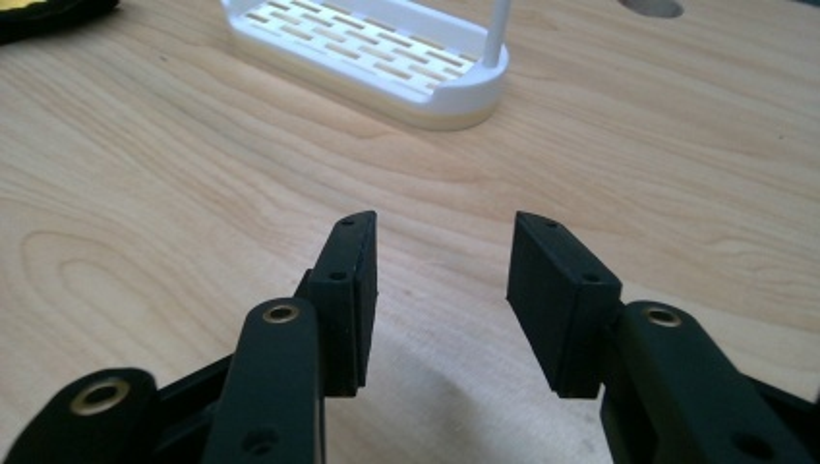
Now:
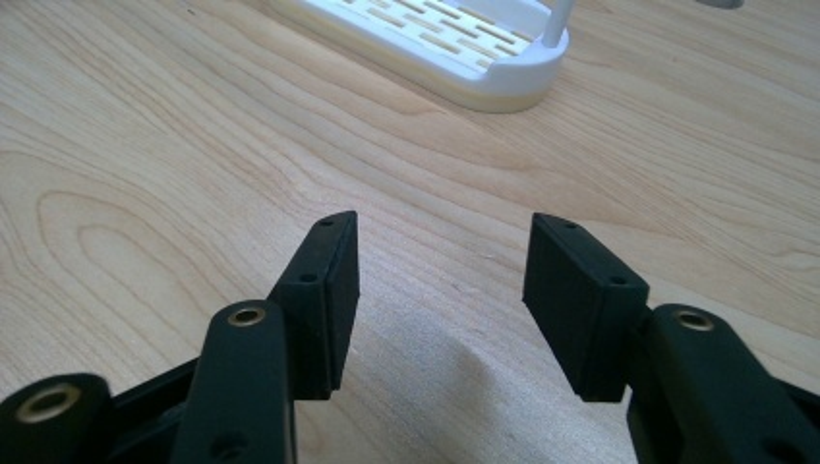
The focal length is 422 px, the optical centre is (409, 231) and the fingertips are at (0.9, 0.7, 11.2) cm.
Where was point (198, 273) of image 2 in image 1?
[170, 297]
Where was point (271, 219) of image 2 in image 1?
[237, 243]
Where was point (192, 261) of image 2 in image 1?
[164, 287]
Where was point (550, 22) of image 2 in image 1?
[487, 43]
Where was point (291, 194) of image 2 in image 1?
[255, 219]
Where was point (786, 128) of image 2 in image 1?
[722, 125]
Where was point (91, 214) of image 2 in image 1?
[71, 250]
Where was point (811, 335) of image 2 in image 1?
[740, 315]
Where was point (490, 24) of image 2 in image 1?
[439, 49]
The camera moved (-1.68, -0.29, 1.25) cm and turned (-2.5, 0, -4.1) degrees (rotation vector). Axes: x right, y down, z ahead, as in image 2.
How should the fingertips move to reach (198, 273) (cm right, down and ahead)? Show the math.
Match in image 1: (170, 297)
Lens distortion: small
Corrected for the turn = (170, 297) rotated by (2.5, 0, 4.1) degrees = (168, 261)
Shift in x = 168 - 198 = -30 px
Pixels from centre = 168 - 409 = -241 px
Depth = (focal length × move right - pixels from centre × move ahead) / shift = (422 × (-1.68) - (-241) × 1.25) / (-30) = (-708.96 - (-301.25)) / (-30) = -407.71 / (-30) = 13.6 cm
Right of the camera = (x - centre x) × depth / focal length = (198 - 409) × 13.6 / 422 = -6.8 cm
Down from the camera = (y - centre y) × depth / focal length = (273 - 231) × 13.6 / 422 = 1.4 cm
Offset = (right, down, depth) - fingertips = (-6.8, 1.4, 13.6) - (0.9, 0.7, 11.2) = (-7.7, 0.7, 2.4) cm
Would the fingertips close on that exact spot? no
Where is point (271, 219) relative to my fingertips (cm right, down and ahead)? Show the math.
Match in image 1: (237, 243)
Lens distortion: small
Corrected for the turn = (237, 243) rotated by (2.5, 0, 4.1) degrees = (237, 212)
Shift in x = 237 - 271 = -34 px
Pixels from centre = 237 - 409 = -172 px
Depth = (focal length × move right - pixels from centre × move ahead) / shift = (422 × (-1.68) - (-172) × 1.25) / (-34) = (-708.96 - (-215)) / (-34) = -493.96 / (-34) = 14.5 cm
Right of the camera = (x - centre x) × depth / focal length = (271 - 409) × 14.5 / 422 = -4.7 cm
Down from the camera = (y - centre y) × depth / focal length = (219 - 231) × 14.5 / 422 = -0.4 cm
Offset = (right, down, depth) - fingertips = (-4.7, -0.4, 14.5) - (0.9, 0.7, 11.2) = (-5.6, -1.1, 3.3) cm
Would the fingertips close on that exact spot? no
